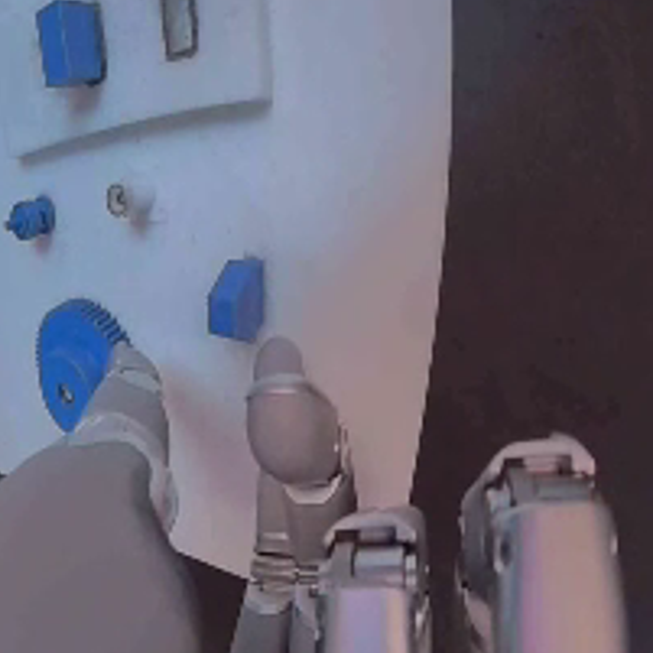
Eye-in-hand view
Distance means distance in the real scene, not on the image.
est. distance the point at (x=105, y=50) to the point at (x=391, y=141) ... 10 cm
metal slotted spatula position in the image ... can't see any metal slotted spatula
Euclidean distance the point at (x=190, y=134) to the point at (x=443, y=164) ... 8 cm
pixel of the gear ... (x=86, y=362)
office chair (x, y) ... office chair not found
